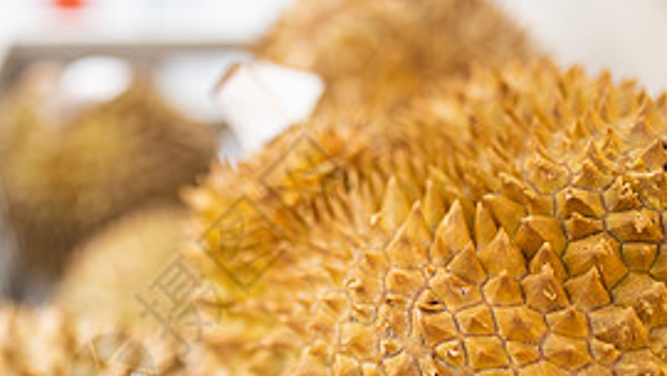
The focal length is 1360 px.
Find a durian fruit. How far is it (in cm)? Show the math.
Location: (391, 30)
Opposite edges: (258, 43), (515, 23)
Size in pixels = √((515 - 258)² + (43 - 23)²) = 258 px
True size ≈ 17.0 cm
Distance = focal length · true size / size in pixels = 1360 · 17.0 / 258 = 89.6 cm
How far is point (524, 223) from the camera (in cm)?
62.8
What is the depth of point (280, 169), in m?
0.734
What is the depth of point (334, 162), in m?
0.732
